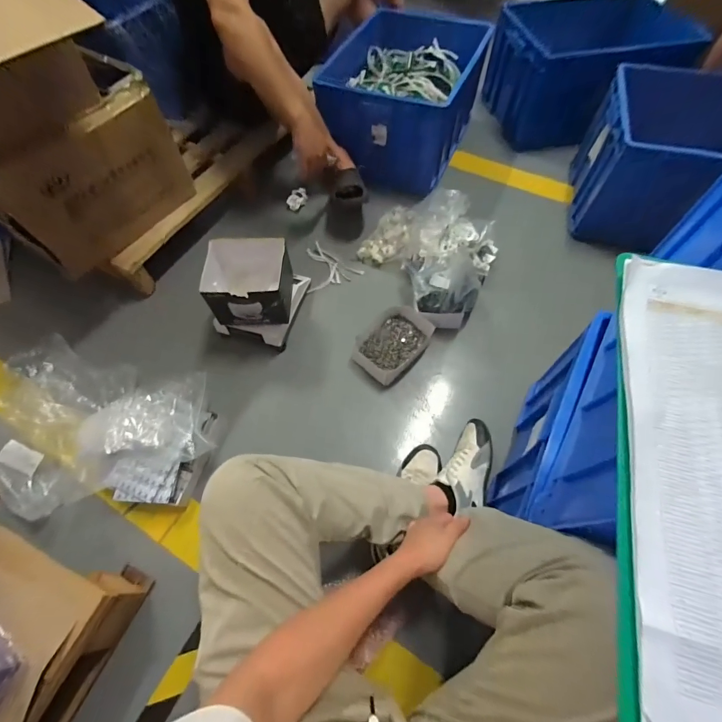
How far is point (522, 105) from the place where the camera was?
48.10 inches

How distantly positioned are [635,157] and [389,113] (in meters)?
0.638

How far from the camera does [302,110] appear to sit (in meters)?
0.866

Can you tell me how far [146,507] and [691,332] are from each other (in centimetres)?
90.2

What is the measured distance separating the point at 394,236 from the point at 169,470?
32.43 inches

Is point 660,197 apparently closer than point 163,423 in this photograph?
No

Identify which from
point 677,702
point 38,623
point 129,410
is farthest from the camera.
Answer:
point 129,410

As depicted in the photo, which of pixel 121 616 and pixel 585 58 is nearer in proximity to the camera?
pixel 121 616

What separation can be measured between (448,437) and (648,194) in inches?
30.01

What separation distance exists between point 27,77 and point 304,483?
32.95 inches

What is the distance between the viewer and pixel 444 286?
0.916 m

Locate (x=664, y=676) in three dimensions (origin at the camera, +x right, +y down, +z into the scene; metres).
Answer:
(0.148, 0.155, 0.184)

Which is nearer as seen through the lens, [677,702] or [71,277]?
[677,702]

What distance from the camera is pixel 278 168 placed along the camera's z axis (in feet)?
4.122

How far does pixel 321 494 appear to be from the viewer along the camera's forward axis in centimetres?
56.1

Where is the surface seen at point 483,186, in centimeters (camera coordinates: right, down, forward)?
(39.3, -56.5, 118.1)

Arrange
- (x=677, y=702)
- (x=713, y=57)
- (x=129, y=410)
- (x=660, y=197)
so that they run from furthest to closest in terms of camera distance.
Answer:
1. (x=713, y=57)
2. (x=660, y=197)
3. (x=129, y=410)
4. (x=677, y=702)

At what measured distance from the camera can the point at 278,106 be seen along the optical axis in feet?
2.744

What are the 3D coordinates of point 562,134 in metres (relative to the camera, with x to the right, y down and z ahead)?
(0.678, -0.766, 1.232)

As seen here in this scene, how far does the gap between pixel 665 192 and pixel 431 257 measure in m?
0.548

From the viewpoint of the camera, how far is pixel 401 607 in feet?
2.225

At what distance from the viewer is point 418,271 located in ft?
2.978

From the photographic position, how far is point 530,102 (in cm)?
118.0
